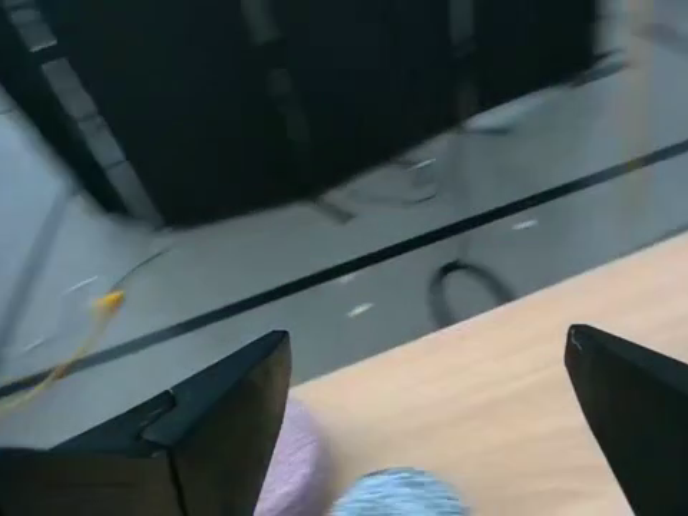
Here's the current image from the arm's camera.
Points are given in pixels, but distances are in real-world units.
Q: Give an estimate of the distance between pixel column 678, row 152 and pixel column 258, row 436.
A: 2.43m
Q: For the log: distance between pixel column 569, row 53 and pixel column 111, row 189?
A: 2.41m
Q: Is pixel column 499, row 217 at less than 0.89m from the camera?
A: nope
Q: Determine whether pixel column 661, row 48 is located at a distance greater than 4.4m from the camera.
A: nope
